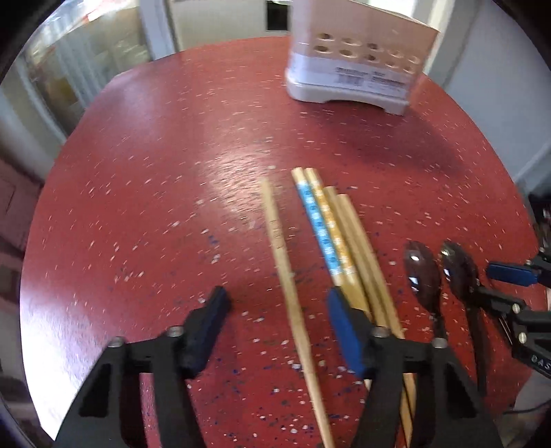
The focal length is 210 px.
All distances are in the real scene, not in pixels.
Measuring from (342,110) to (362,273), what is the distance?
178 millimetres

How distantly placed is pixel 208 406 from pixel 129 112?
1.153ft

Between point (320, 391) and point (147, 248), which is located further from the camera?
point (147, 248)

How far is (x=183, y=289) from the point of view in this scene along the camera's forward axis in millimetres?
124

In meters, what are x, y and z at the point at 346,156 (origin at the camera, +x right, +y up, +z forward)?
(0.059, 0.068, 0.167)

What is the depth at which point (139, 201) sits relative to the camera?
0.150m

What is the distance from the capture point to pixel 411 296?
0.400 ft

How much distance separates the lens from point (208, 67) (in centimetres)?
25.4

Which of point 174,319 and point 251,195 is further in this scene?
point 251,195

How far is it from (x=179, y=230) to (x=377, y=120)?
0.741 ft

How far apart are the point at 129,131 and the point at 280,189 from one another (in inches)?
8.25

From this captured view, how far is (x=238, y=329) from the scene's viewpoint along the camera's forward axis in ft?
0.379

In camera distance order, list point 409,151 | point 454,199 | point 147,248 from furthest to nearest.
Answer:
point 409,151, point 454,199, point 147,248

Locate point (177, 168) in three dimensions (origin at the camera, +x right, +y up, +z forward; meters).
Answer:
(-0.086, 0.058, 0.162)

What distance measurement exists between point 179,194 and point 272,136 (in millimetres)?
95

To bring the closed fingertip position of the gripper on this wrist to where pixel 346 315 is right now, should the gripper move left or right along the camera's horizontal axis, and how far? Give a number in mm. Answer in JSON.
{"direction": "right", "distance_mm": 31}

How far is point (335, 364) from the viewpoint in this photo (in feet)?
0.351

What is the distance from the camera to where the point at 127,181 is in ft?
0.521

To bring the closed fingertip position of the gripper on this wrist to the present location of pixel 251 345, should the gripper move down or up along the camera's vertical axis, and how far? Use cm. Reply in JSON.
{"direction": "down", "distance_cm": 2.9}

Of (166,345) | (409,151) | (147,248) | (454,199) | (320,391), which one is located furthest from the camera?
(409,151)

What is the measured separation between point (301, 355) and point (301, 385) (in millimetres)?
20

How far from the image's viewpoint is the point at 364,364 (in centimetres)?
6.2

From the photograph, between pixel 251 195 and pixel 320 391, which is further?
pixel 251 195

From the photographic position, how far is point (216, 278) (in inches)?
5.01

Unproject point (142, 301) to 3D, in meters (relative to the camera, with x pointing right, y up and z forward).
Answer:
(-0.093, -0.045, 0.119)

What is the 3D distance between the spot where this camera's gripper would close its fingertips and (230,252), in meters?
0.039

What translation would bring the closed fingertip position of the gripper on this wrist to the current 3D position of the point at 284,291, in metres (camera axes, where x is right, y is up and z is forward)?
(0.004, 0.002, -0.006)
